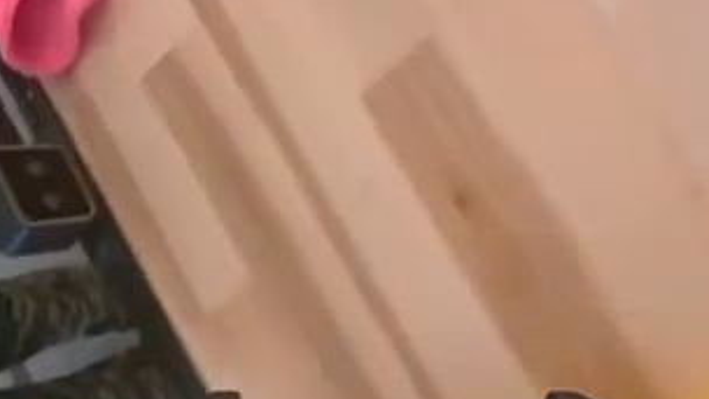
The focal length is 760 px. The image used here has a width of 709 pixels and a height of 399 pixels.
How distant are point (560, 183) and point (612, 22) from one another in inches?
2.22

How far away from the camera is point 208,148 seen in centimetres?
34.7

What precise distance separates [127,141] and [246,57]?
0.256ft

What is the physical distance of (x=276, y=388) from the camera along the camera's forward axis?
0.336 metres

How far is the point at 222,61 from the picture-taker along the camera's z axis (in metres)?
0.341

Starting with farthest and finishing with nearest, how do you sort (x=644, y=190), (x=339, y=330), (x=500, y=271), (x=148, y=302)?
(x=148, y=302) > (x=339, y=330) > (x=500, y=271) > (x=644, y=190)

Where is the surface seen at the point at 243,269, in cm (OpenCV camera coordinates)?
(-5.1, 3.2, 34.2)

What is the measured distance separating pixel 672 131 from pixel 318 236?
14.2cm

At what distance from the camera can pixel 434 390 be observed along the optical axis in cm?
30.3

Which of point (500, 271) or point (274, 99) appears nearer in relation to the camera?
point (500, 271)

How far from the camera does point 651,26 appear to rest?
0.869 ft

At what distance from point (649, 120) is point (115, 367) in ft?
2.702

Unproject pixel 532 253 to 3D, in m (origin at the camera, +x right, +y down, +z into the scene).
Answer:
(0.066, 0.020, 0.284)

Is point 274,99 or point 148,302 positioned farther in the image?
point 148,302

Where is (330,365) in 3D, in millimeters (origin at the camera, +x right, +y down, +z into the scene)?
(-11, 72, 324)

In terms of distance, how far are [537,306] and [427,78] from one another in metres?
0.096

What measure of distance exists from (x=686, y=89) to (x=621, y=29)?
0.099 ft

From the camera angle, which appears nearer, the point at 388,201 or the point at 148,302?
the point at 388,201

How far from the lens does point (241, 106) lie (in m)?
0.338

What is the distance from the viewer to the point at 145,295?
1.206 feet

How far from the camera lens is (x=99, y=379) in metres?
0.904

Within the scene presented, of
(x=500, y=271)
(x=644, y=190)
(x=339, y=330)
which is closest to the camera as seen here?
(x=644, y=190)

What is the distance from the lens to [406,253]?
306mm
